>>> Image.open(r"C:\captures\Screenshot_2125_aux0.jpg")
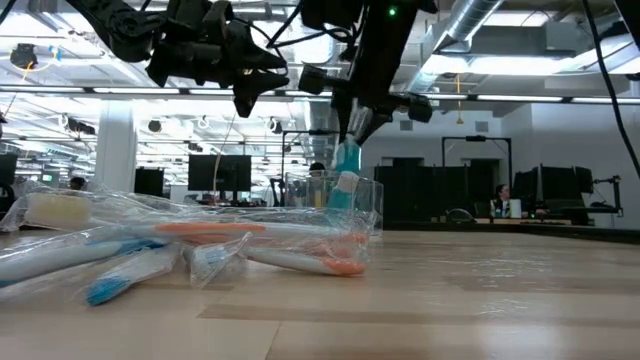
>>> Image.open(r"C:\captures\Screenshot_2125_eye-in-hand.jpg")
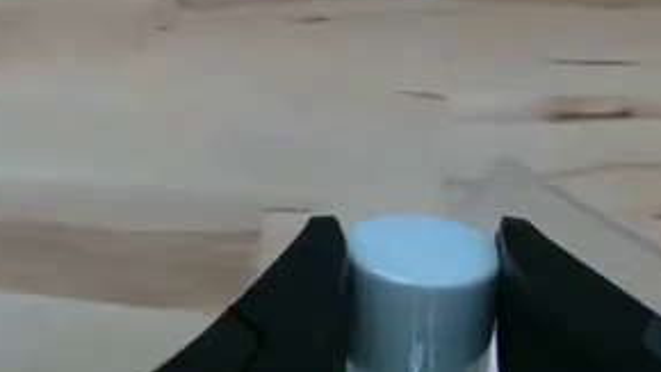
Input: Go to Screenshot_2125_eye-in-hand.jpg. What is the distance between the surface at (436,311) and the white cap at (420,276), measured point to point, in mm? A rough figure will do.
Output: About 5 mm, straight-line.
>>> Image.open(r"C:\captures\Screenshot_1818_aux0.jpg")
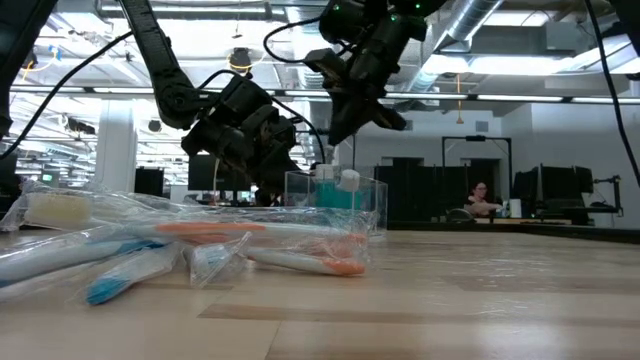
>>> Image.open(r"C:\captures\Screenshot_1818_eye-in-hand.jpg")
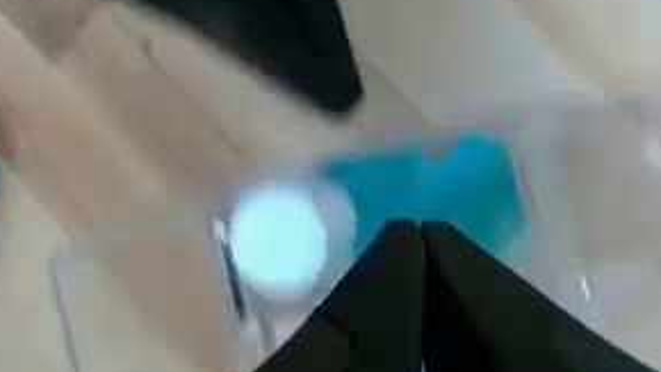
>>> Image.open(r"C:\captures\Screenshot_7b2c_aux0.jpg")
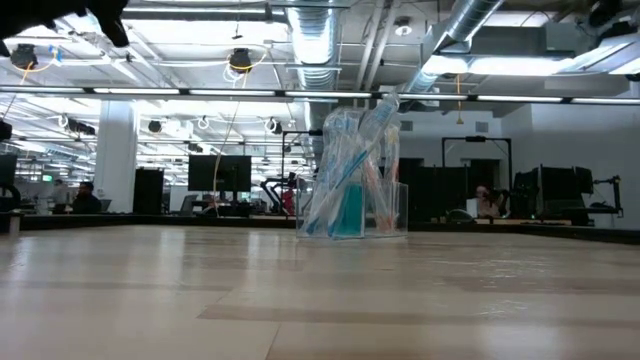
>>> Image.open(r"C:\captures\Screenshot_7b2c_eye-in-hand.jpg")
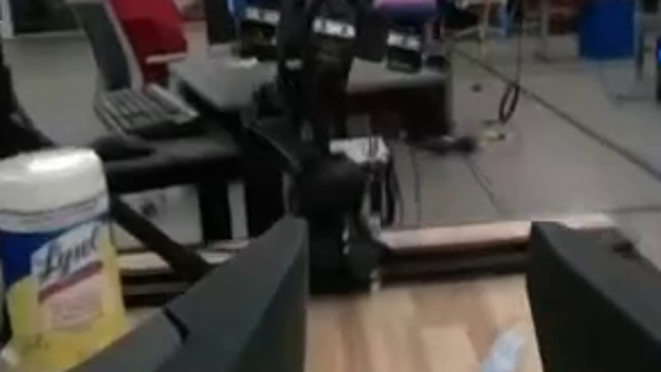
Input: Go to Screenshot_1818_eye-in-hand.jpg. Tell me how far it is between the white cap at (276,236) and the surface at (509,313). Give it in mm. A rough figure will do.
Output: Roughly 84 mm in a straight line.
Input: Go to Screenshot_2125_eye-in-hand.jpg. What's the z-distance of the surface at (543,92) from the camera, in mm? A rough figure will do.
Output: I'd estimate 262 mm.
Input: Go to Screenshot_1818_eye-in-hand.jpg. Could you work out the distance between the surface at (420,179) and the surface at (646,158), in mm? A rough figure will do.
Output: Estimated: 71 mm.
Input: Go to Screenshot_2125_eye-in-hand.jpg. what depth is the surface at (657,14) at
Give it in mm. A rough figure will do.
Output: Maybe 262 mm.
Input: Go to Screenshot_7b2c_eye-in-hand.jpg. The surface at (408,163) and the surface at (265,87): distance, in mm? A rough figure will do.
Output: The distance is about 3270 mm.
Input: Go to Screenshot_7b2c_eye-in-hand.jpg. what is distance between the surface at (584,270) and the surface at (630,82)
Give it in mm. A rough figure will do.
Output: They're about 6208 mm apart.
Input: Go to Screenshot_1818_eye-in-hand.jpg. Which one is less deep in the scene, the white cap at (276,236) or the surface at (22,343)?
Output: The white cap at (276,236), by the look of it.
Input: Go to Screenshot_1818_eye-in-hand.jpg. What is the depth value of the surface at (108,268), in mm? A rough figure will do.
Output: It's about 286 mm away.
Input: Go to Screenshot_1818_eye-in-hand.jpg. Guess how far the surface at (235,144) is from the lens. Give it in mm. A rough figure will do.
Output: It's about 262 mm away.
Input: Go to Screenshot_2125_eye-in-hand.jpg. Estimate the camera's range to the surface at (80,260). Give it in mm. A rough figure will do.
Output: It's roughly 281 mm from the lens.
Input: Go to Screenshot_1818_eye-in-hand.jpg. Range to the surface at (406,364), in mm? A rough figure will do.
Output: About 67 mm from the camera.
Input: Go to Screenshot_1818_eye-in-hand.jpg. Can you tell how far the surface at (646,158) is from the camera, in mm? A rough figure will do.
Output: I'd say 219 mm.
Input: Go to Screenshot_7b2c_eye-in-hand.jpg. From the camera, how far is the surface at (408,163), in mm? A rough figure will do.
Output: 4250 mm or so.
